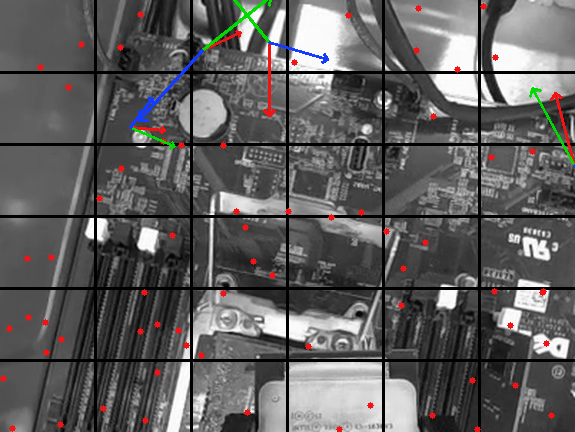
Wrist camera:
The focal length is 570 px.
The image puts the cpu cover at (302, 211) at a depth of nine inches.
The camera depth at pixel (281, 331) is nine inches.
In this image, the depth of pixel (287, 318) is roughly nine inches.
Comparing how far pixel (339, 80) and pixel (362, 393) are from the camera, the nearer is pixel (362, 393).
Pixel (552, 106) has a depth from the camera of nine inches.
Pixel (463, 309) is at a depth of eight inches.
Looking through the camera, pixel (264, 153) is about nine inches away.
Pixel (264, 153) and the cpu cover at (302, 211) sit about one inch from each other.
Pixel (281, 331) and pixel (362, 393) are three inches apart.
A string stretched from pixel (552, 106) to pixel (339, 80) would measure three inches.
